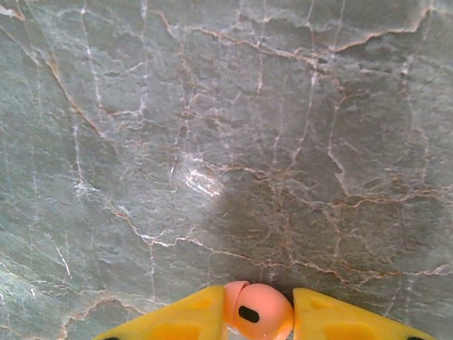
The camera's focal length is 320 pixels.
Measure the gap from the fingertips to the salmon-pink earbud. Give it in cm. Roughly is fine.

1 cm.

